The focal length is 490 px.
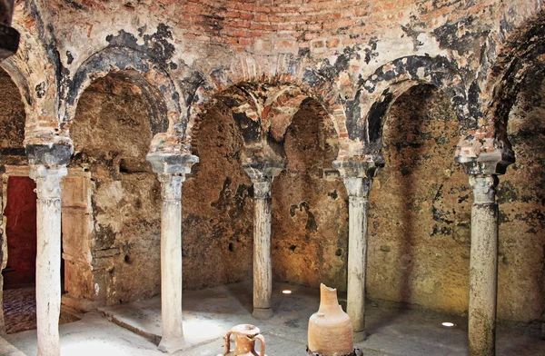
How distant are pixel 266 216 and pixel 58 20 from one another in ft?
12.4

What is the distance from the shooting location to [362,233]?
20.8ft

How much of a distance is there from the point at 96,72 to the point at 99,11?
26.7 inches

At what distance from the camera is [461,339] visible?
633 cm

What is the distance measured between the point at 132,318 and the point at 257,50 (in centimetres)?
415

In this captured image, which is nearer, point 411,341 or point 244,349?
point 244,349

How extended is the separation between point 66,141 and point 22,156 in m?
2.08

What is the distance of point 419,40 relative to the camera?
579cm

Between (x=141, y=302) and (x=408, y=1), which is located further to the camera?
(x=141, y=302)

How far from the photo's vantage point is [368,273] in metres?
8.30

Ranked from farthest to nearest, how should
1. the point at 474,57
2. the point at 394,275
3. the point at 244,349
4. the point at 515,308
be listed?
the point at 394,275
the point at 515,308
the point at 474,57
the point at 244,349

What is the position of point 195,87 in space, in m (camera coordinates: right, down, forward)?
(-0.97, -1.14, 6.14)

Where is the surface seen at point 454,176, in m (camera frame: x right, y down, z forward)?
(2.72, -0.02, 7.29)

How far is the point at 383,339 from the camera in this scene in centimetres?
633

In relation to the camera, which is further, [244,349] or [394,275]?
[394,275]

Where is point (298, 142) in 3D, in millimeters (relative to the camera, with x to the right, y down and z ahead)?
(480, -665, 9047)

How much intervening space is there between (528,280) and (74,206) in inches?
262

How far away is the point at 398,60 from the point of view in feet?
19.4

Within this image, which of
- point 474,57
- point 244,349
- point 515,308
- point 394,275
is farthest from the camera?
point 394,275

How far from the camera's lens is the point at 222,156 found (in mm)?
8953

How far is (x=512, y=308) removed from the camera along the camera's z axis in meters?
6.78

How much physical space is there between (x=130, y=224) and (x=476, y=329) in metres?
5.20

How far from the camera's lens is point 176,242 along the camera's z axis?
19.8ft
